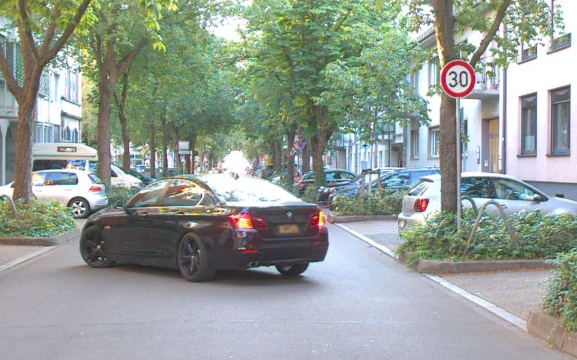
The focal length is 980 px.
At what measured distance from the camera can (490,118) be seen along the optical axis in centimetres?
3830

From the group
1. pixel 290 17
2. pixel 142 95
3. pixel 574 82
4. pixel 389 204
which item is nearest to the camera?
pixel 574 82

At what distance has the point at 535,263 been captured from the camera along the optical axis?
48.9ft

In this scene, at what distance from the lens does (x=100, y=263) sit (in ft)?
52.6

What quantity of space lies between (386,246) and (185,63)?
87.2ft

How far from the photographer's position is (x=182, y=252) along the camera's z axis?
13.9 metres

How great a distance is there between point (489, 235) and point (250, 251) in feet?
14.9

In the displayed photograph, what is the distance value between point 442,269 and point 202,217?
3895mm

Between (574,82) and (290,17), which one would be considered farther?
(290,17)

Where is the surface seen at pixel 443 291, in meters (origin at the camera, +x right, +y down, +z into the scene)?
(2.02, 1.39, 12.67)

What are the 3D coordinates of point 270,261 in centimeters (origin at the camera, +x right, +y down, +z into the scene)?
(-24, 103, 1306)

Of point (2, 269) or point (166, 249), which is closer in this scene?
point (166, 249)

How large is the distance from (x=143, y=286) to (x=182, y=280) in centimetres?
78

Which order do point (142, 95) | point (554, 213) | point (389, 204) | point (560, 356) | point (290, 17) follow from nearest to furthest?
1. point (560, 356)
2. point (554, 213)
3. point (389, 204)
4. point (290, 17)
5. point (142, 95)

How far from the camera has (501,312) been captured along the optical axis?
425 inches

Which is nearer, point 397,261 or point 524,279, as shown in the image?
point 524,279

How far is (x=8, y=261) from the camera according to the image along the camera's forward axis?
17.1 m

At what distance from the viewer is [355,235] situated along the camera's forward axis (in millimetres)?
23582

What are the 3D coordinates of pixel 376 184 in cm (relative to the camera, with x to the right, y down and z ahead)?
(290, 14, 3219)

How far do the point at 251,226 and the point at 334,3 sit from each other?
98.4ft

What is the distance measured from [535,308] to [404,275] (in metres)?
5.01

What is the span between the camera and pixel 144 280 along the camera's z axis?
1403 centimetres

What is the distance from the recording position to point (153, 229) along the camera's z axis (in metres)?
14.5
